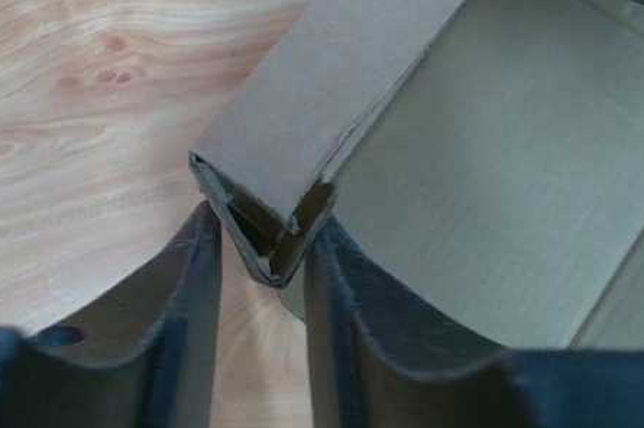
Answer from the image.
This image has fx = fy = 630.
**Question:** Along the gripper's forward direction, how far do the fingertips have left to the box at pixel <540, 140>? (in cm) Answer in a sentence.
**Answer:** The box at pixel <540, 140> lies ahead of the gripper tips, along the gripper axis, by 4.4 cm.

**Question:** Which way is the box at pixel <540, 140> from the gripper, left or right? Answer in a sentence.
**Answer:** The box at pixel <540, 140> lies to the gripper's right.

